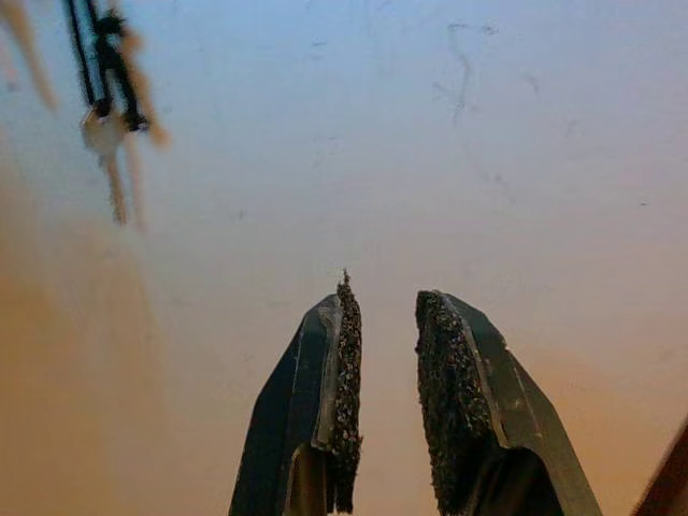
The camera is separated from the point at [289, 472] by 0.06 m.
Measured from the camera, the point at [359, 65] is 0.18 m away.
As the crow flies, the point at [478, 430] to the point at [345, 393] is 0.02 m.
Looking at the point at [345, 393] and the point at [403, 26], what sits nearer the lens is the point at [345, 393].
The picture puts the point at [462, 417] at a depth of 0.07 m.
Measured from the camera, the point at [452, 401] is 0.08 m away.
